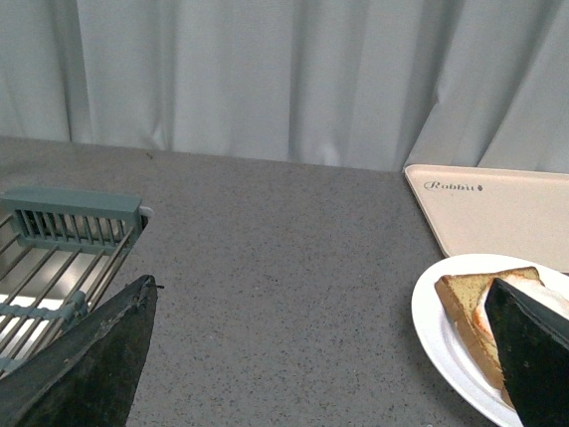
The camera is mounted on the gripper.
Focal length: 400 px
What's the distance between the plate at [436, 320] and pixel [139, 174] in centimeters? 49.2
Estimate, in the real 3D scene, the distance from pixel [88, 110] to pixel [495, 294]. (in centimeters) 76.0
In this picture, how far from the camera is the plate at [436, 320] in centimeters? 38.1
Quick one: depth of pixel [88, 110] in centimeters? 70.7
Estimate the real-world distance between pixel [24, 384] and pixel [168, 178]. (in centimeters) 59.9
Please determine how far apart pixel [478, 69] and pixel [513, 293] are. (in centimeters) 61.1
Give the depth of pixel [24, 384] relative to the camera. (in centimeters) 6.3
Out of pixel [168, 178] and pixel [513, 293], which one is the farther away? pixel [168, 178]
